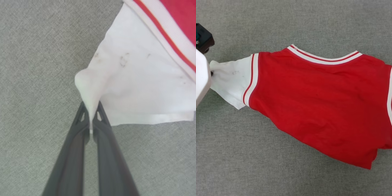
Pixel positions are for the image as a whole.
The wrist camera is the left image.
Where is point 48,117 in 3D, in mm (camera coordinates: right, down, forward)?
(-53, 21, 142)

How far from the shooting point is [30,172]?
15.5cm

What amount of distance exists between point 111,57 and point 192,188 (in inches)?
6.57

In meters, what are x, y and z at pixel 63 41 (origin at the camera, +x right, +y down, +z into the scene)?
(-0.035, -0.056, 0.130)

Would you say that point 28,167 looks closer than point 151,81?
No

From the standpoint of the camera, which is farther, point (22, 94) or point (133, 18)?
point (22, 94)

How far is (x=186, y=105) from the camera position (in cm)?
12.1

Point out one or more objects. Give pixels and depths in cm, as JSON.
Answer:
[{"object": "sleeve", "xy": [141, 81], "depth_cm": 12.4}]

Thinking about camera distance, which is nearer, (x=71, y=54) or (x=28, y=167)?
(x=71, y=54)

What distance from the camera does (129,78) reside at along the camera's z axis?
12.3 centimetres

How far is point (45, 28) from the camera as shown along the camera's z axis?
0.430 feet

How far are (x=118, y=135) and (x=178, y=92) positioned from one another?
0.229ft

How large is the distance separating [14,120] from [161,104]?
156 millimetres

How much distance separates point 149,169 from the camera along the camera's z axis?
0.141 meters

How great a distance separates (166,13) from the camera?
0.374 ft

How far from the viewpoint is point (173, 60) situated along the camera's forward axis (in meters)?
0.120

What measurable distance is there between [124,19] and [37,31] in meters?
0.088

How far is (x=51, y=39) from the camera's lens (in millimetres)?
131
